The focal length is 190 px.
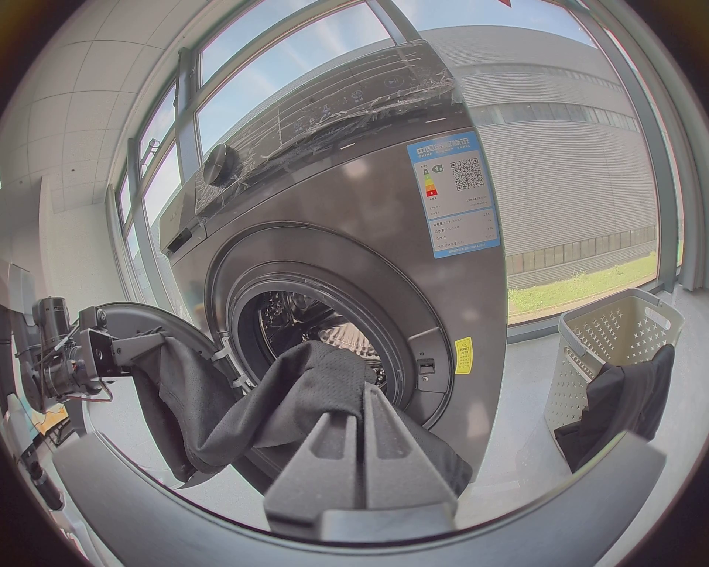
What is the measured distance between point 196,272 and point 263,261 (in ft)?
0.583

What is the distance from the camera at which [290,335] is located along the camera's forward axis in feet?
1.913

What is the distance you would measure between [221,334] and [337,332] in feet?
1.171

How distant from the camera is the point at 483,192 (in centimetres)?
14.2

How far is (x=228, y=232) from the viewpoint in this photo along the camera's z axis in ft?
0.779

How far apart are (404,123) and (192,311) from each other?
502mm

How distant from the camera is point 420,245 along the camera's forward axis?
0.571 ft

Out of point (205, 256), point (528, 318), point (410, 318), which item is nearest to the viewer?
point (410, 318)

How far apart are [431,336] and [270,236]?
22.7 cm

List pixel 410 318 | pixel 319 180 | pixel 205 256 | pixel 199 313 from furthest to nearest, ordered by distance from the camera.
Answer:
pixel 199 313 > pixel 205 256 > pixel 410 318 > pixel 319 180

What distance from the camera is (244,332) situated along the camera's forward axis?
33.6 cm

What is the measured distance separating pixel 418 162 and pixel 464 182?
0.148 ft

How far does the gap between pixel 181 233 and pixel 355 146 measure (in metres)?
0.333

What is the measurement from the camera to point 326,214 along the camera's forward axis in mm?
191

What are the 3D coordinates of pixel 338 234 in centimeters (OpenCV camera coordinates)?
(-1.8, -5.0, 19.6)

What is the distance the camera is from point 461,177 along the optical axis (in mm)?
144

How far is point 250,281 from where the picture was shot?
0.264 meters

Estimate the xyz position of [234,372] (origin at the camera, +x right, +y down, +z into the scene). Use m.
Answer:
(-0.263, 0.197, 0.353)

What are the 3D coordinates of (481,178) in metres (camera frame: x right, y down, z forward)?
(0.113, -0.093, 0.139)

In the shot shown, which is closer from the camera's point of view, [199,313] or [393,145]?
[393,145]

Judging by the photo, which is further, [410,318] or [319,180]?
[410,318]

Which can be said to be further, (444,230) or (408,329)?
(408,329)

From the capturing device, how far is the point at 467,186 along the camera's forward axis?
0.144 metres
